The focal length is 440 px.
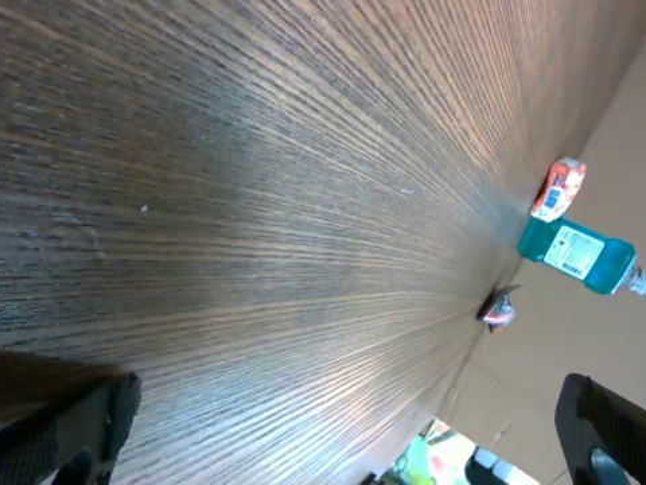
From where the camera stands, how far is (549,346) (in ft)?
2.441

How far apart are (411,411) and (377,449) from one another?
0.266ft

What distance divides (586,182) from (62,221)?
84.0 centimetres

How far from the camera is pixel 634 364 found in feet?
2.245

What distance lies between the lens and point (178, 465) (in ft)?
0.457

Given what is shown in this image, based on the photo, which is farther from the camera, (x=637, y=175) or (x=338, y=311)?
(x=637, y=175)

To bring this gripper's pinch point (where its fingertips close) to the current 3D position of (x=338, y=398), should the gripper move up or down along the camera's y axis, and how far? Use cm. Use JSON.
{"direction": "down", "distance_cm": 5.4}

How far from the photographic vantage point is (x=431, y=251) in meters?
0.257

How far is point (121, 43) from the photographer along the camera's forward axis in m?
0.067

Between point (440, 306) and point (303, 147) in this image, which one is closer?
point (303, 147)

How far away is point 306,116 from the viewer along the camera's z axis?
109mm

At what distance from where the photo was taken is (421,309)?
0.307 metres

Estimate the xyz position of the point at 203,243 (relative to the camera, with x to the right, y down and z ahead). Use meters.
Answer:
(-0.027, 0.000, 0.101)

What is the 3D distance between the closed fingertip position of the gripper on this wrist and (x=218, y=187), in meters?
0.052

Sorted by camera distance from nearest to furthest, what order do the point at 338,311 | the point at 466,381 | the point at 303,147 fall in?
the point at 303,147
the point at 338,311
the point at 466,381

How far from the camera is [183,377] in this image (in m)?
0.120

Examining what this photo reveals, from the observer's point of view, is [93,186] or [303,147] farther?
[303,147]

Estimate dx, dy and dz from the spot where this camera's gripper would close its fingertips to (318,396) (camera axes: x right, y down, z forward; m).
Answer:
(-0.005, 0.043, 0.122)

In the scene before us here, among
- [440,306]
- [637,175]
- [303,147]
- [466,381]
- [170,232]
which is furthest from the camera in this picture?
[466,381]

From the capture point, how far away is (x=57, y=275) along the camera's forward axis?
76 mm

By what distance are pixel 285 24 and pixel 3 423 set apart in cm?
9.4

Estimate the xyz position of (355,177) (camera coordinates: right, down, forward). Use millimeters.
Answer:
(11, -21, 143)

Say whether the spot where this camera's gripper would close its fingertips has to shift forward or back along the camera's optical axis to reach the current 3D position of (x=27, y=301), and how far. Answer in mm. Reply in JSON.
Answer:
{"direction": "back", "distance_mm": 21}

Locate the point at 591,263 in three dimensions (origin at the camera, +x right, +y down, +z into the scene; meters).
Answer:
(0.343, 0.027, 0.541)

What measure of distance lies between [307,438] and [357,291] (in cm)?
9.8

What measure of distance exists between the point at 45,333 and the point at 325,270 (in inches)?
3.65

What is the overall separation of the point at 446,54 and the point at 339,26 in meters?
0.066
